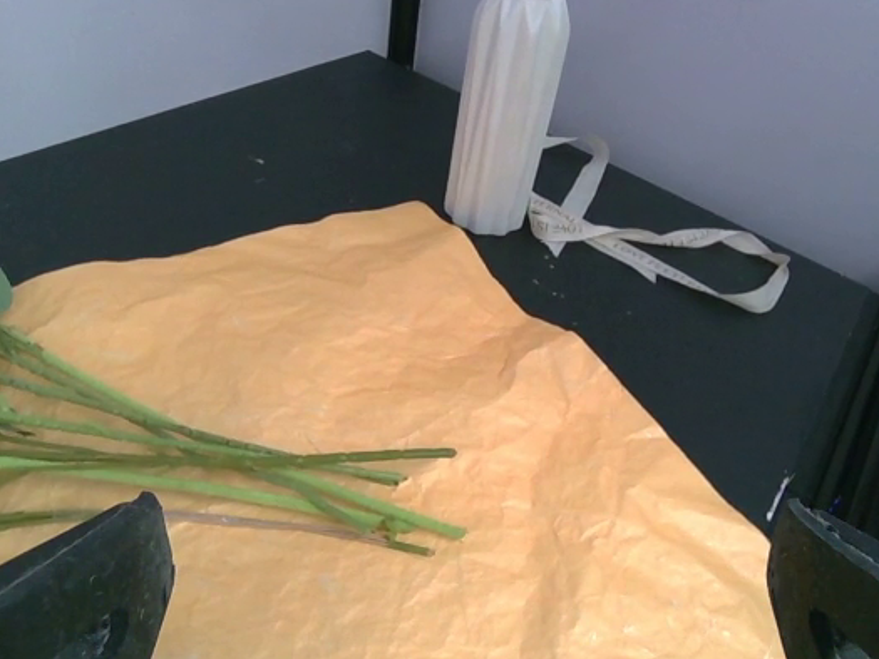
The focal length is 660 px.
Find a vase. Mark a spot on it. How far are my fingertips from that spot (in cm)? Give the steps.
Where the fingertips would meet: at (470, 544), depth ≈ 9.6 cm
Vase: at (519, 35), depth ≈ 50.1 cm
Ahead = object depth - fingertip depth = 50.1 - 9.6 = 40.5 cm
Right of the fingertips ≈ 4.0 cm
Down from the fingertips ≈ -24.8 cm
Straight-line distance = √(ahead² + right² + down²) = √(40.5² + 4.0² + (-24.8)²) = 47.7 cm
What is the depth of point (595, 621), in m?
0.36
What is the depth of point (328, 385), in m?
0.46
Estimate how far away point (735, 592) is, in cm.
39.0
